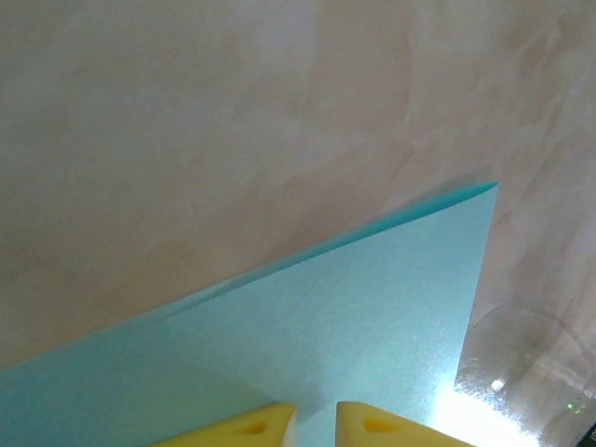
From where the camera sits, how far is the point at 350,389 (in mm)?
102

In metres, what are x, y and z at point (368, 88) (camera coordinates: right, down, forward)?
(0.011, -0.020, 0.074)

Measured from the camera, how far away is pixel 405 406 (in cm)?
12.3

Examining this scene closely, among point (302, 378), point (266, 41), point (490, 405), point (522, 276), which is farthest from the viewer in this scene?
point (490, 405)

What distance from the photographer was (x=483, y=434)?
176 mm

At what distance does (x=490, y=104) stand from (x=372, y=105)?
35mm

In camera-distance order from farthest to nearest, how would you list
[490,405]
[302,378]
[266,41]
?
[490,405] > [302,378] > [266,41]

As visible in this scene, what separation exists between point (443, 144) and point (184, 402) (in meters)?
0.06

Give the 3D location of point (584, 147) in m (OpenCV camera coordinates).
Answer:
(0.081, -0.021, 0.135)

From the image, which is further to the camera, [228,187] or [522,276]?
[522,276]

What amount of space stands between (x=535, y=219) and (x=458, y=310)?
3.5cm

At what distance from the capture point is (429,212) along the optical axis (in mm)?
97

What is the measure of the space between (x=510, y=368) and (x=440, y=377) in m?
0.05

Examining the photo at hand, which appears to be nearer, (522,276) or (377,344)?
(377,344)

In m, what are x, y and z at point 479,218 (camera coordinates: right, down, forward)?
(0.042, -0.001, 0.110)

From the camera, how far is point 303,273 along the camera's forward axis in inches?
3.13

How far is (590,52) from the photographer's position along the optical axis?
116 mm

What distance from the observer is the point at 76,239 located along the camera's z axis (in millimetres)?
54

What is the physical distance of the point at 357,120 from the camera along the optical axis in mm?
75

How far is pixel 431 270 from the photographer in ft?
0.34

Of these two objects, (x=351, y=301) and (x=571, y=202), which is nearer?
(x=351, y=301)

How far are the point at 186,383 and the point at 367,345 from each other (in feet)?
0.14

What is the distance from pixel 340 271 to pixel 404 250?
0.02 meters
